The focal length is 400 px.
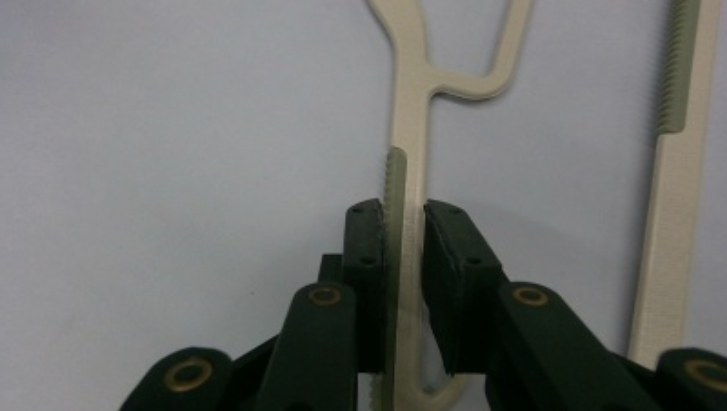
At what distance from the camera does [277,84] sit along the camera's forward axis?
11.0 centimetres

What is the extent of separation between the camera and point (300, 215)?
0.318 feet

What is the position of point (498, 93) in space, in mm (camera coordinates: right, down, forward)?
(34, -28, 100)

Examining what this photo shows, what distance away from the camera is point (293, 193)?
0.323 ft

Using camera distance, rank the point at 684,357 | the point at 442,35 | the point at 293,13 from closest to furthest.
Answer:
the point at 684,357 < the point at 442,35 < the point at 293,13

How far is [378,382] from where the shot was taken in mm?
84

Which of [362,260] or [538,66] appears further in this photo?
[538,66]

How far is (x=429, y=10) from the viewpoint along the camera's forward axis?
112mm

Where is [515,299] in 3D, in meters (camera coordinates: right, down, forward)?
(0.025, 0.016, 0.066)

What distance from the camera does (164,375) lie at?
0.054 meters

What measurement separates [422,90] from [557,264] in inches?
2.08

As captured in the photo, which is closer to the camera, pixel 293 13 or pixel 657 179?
pixel 657 179

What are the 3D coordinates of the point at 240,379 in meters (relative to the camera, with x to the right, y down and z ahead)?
(-0.018, 0.026, 0.059)

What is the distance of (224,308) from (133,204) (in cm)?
4.3

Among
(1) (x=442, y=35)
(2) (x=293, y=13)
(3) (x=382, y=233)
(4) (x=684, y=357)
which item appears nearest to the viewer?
(4) (x=684, y=357)

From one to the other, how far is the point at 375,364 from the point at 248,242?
0.188 ft

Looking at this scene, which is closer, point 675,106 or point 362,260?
point 362,260

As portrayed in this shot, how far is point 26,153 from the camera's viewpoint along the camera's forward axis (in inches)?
4.96

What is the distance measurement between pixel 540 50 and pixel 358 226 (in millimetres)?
70

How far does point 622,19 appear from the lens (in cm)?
10.8

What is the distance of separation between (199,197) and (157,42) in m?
0.056

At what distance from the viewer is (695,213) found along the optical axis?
87 mm
